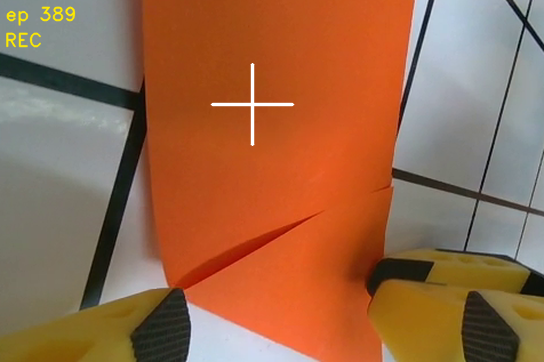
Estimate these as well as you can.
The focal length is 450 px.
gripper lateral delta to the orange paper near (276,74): 1.3 centimetres to the left
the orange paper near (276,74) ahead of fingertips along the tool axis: 4.6 centimetres
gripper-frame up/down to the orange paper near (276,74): 3.6 centimetres up
